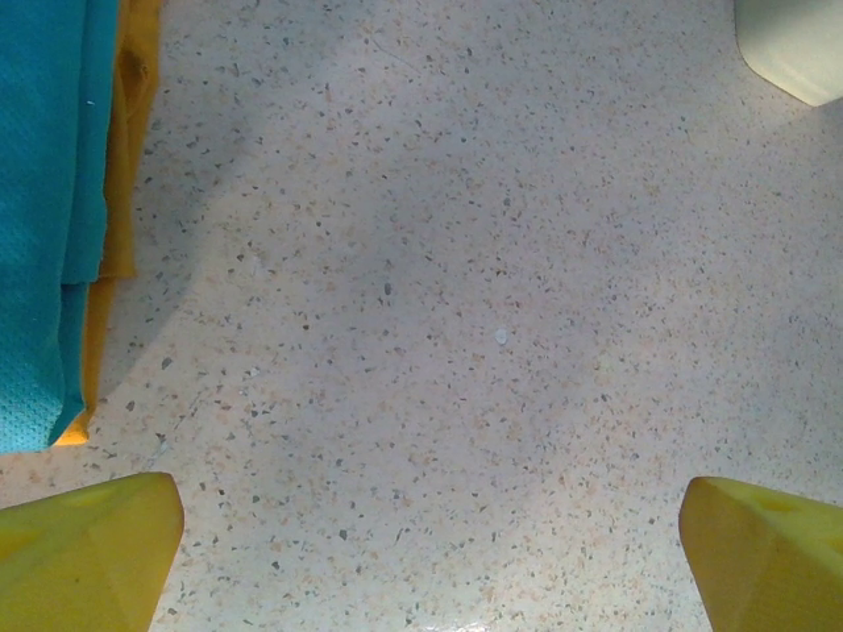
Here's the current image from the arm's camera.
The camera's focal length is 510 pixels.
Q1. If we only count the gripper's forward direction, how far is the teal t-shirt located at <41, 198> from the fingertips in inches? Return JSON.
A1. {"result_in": 2.2}

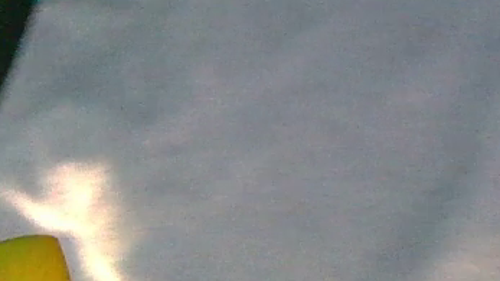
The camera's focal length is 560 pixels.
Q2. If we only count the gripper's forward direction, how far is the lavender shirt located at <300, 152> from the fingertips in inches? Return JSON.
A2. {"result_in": 3.5}

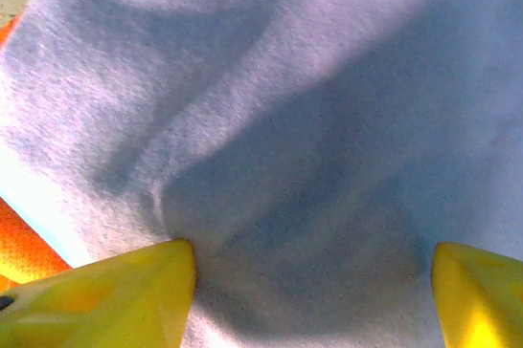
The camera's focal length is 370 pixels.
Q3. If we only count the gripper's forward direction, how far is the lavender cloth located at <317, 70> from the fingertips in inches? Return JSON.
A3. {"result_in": 1.1}

